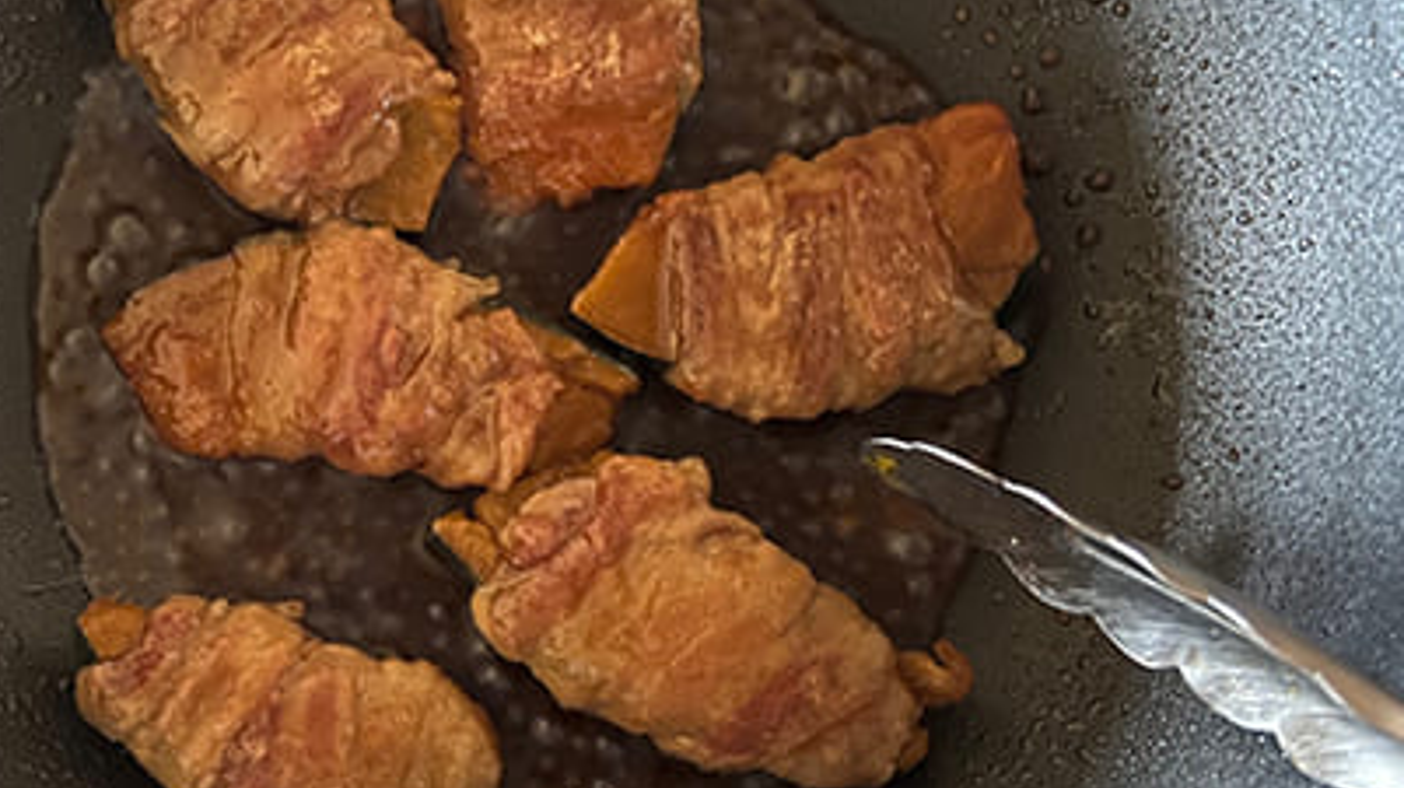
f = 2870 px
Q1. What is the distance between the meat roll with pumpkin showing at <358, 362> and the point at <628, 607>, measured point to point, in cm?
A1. 5 centimetres.

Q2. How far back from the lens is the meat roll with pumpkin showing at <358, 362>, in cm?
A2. 41 centimetres.

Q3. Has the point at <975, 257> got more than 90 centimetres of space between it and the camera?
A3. Nope.

